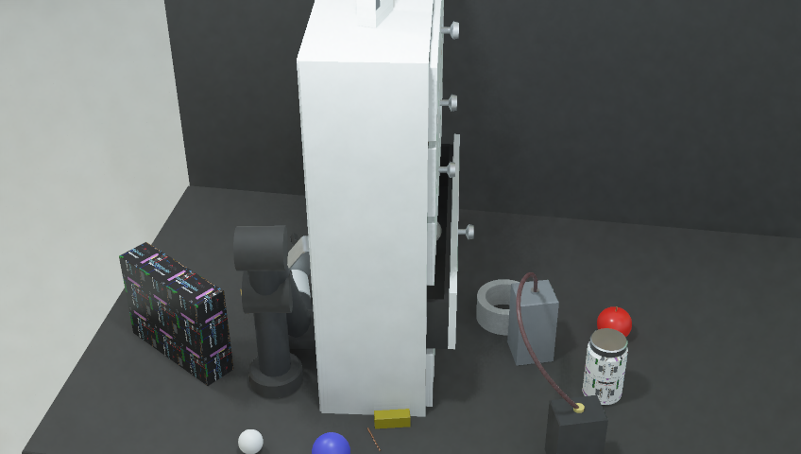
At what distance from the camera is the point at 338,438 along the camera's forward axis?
167.2 cm

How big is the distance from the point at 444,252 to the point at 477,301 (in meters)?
0.117

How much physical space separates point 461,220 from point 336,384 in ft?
2.060

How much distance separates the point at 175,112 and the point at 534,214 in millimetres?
2049

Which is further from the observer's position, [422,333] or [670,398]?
[670,398]

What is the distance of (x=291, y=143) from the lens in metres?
2.335

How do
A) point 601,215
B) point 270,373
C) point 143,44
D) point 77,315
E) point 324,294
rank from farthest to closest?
point 143,44 → point 77,315 → point 601,215 → point 270,373 → point 324,294

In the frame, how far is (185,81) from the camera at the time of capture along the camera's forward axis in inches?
90.28

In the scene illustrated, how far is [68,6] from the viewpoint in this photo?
4.837 m

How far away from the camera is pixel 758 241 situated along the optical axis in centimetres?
220.7

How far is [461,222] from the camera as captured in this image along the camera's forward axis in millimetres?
2271

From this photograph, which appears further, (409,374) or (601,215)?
(601,215)

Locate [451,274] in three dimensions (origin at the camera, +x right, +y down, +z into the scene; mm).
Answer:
(80, 76, 1697)

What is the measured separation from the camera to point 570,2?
2052 mm

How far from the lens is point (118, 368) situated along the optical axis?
189.7 centimetres

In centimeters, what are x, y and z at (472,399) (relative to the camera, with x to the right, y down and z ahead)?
(12.3, 29.4, 182.5)

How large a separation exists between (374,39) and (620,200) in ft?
3.125
